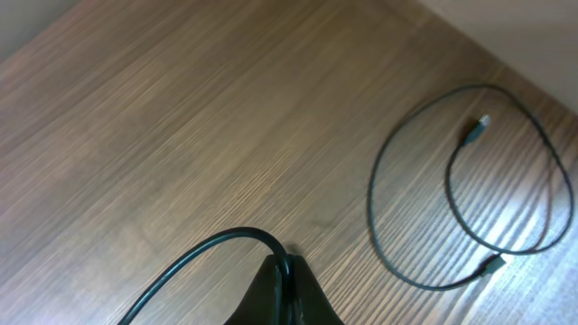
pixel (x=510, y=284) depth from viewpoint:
34 centimeters
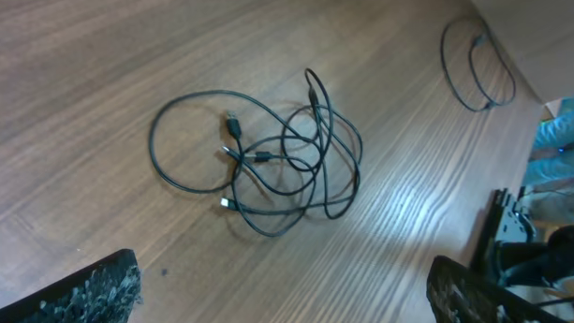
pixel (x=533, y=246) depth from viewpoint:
43 centimeters
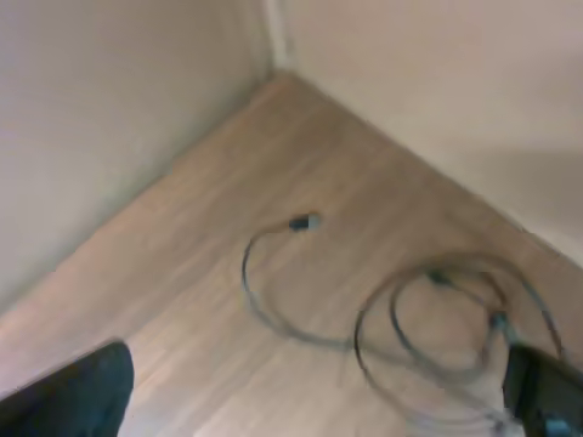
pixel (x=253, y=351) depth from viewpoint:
39 centimeters
